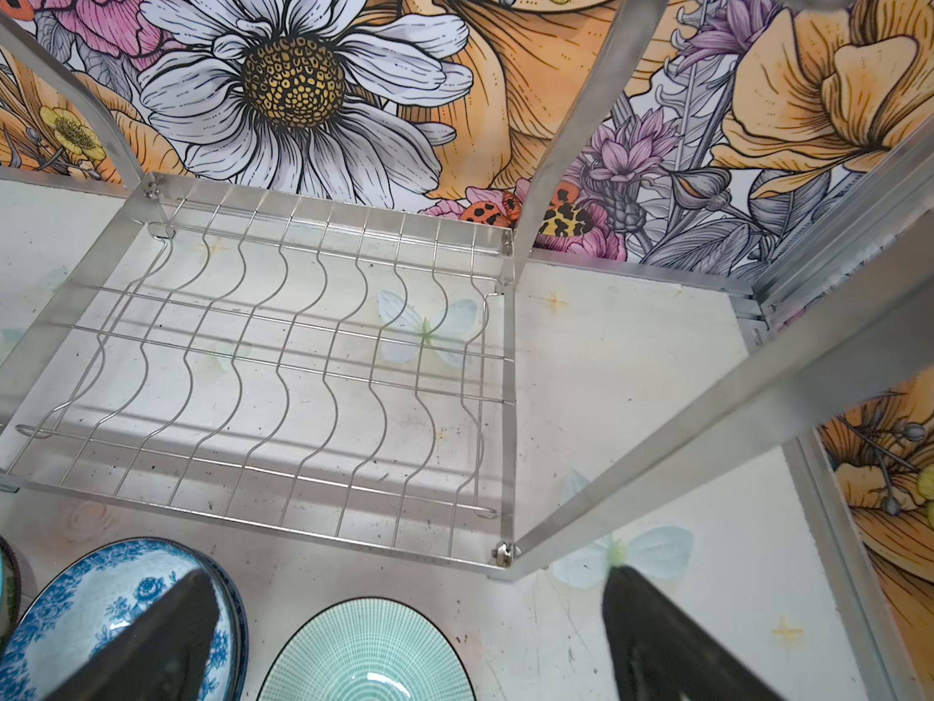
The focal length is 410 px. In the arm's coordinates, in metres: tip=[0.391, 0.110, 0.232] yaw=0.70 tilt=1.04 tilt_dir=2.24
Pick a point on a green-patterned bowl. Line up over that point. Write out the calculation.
Green-patterned bowl: at (370, 651)
Spot straight below the gripper: (391, 620)
Error right in the picture: about -0.011 m
Error up in the picture: about -0.013 m
Picture right, in the arm's axes = (cos(yaw), sin(yaw)) = (cos(0.70), sin(0.70)) = (0.765, 0.644)
Picture up, in the arm's axes = (-sin(yaw), cos(yaw)) = (-0.644, 0.765)
Move = error right * picture right + error up * picture up = -0.011 * (0.765, 0.644) + (-0.013) * (-0.644, 0.765) = (0.000, -0.017) m
Target = tip + move = (0.391, 0.110) + (0.000, -0.017) = (0.391, 0.093) m
Distance to move = sqrt(0.000^2 + (-0.017)^2) = 0.017 m
Lined up already (within 0.02 m)? 0.017 < 0.02, so yes
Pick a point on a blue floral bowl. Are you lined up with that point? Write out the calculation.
Blue floral bowl: at (99, 596)
Spot straight below the gripper: (391, 620)
Error right in the picture: about -0.168 m
Error up in the picture: about 0.013 m
Picture right, in the arm's axes = (cos(yaw), sin(yaw)) = (cos(0.70), sin(0.70)) = (0.765, 0.644)
Picture up, in the arm's axes = (-sin(yaw), cos(yaw)) = (-0.644, 0.765)
Move = error right * picture right + error up * picture up = -0.168 * (0.765, 0.644) + 0.013 * (-0.644, 0.765) = (-0.137, -0.098) m
Target = tip + move = (0.391, 0.110) + (-0.137, -0.098) = (0.254, 0.012) m
Distance to move = sqrt((-0.137)^2 + (-0.098)^2) = 0.168 m
Lined up (within 0.02 m)? 0.168 >= 0.02, so no
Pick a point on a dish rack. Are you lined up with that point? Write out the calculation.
Dish rack: at (261, 367)
Spot straight below the gripper: (391, 620)
Error right in the picture: about -0.121 m
Error up in the picture: about 0.188 m
Picture right, in the arm's axes = (cos(yaw), sin(yaw)) = (cos(0.70), sin(0.70)) = (0.765, 0.644)
Picture up, in the arm's axes = (-sin(yaw), cos(yaw)) = (-0.644, 0.765)
Move = error right * picture right + error up * picture up = -0.121 * (0.765, 0.644) + 0.188 * (-0.644, 0.765) = (-0.214, 0.066) m
Target = tip + move = (0.391, 0.110) + (-0.214, 0.066) = (0.177, 0.176) m
Distance to move = sqrt((-0.214)^2 + 0.066^2) = 0.224 m
Lined up (within 0.02 m)? 0.224 >= 0.02, so no
